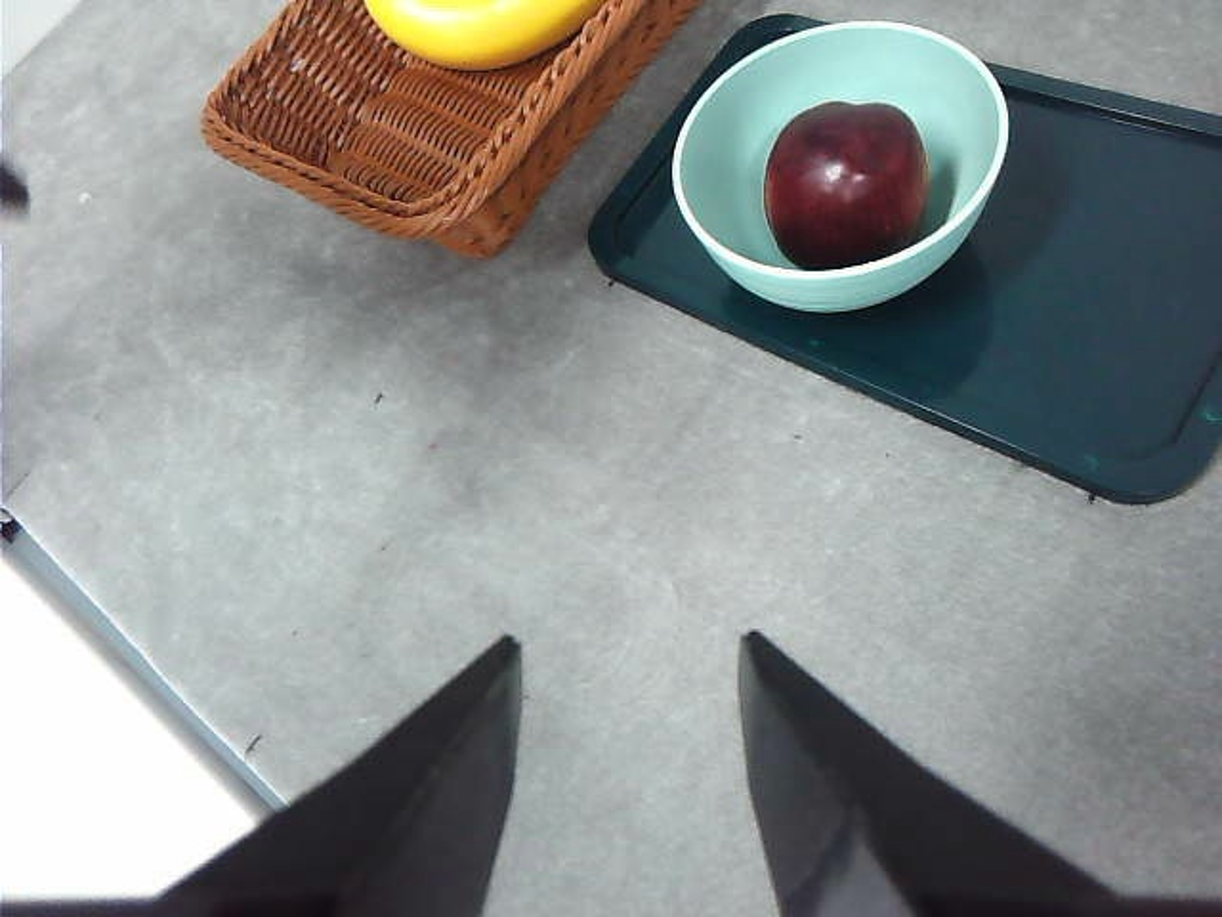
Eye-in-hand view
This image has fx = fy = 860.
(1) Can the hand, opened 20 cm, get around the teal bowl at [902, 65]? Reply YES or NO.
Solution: YES.
